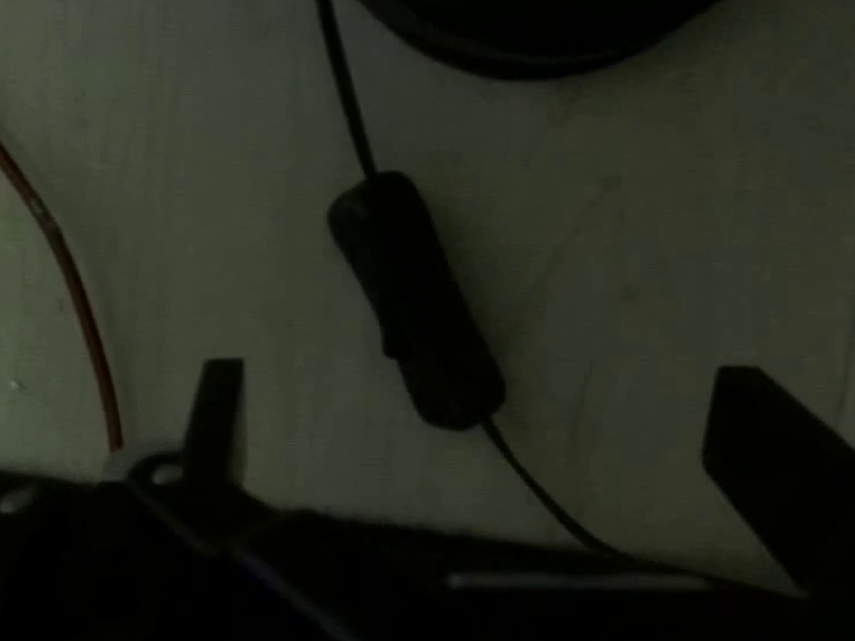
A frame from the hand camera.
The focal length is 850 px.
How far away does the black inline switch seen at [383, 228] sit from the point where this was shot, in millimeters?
181 mm or so.
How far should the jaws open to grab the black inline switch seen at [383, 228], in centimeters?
My estimate is 1.8 cm.
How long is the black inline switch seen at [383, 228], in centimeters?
Roughly 5.8 cm.
